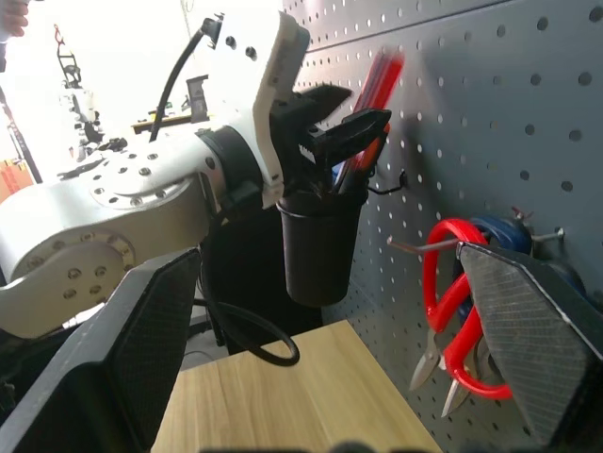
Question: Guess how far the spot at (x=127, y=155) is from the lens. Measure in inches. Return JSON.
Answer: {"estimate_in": 8.1}

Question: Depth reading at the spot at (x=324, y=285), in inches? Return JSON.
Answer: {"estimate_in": 13.3}

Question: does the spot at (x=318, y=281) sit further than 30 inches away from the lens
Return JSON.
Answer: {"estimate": false}

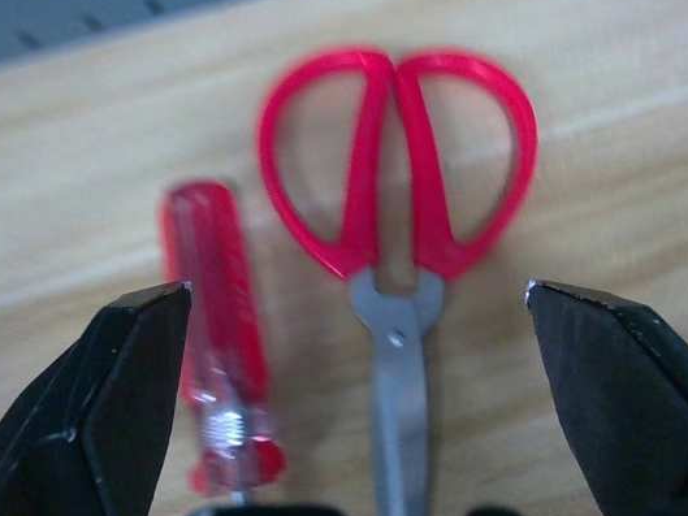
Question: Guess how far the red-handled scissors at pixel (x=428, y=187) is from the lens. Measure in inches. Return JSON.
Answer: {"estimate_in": 6.2}

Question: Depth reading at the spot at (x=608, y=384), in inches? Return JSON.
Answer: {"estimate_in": 3.2}

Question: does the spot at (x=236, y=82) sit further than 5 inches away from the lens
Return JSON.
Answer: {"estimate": true}

